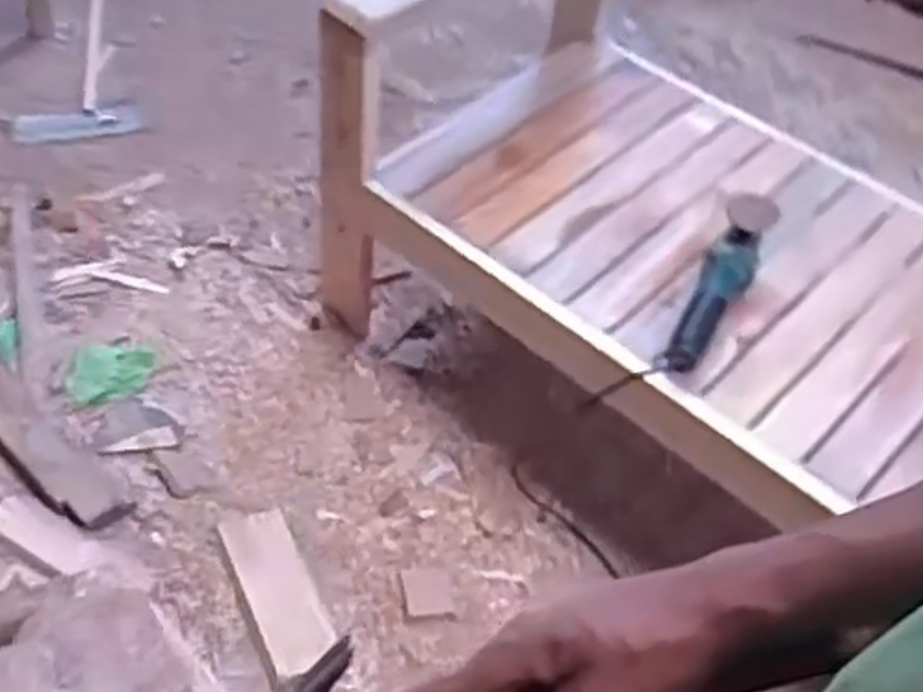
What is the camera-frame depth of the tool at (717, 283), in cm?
149.2
